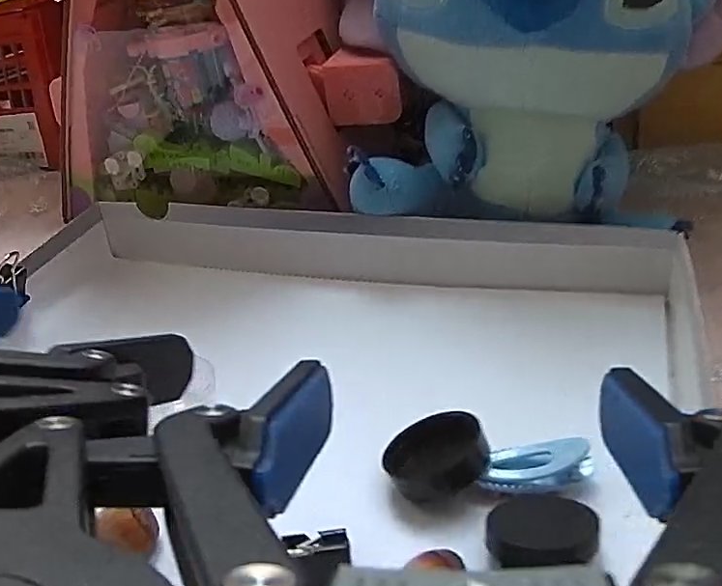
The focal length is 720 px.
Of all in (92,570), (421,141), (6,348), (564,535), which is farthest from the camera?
(421,141)

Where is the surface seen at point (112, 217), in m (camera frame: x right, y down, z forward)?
(-0.137, -0.038, 0.378)

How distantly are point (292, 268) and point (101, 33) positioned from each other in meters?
0.16

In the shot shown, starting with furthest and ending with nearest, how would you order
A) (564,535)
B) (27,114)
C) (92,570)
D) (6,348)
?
(27,114) → (6,348) → (564,535) → (92,570)

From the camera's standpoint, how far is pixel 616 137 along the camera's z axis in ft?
1.05

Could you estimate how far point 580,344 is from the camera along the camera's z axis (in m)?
0.28

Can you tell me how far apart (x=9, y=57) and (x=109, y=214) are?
205mm

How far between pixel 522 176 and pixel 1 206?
1.182 ft

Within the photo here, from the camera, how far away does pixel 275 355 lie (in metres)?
0.30

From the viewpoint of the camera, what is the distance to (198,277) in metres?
0.36

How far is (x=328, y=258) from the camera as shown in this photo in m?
0.34

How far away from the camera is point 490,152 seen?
12.33 inches

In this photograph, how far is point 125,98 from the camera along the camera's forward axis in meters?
0.38

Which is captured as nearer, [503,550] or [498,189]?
[503,550]

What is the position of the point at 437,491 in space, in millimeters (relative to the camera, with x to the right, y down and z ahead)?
(22, 62, 216)

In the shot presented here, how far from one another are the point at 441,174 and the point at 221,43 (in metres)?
0.13

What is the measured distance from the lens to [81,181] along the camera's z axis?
398mm

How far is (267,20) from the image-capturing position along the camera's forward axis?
33.5 cm

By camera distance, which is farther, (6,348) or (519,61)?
(6,348)

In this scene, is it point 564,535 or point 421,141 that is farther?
point 421,141

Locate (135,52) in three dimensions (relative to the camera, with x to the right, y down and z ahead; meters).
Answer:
(-0.125, -0.125, 0.362)

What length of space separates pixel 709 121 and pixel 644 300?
14.2cm

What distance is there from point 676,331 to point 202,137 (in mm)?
252
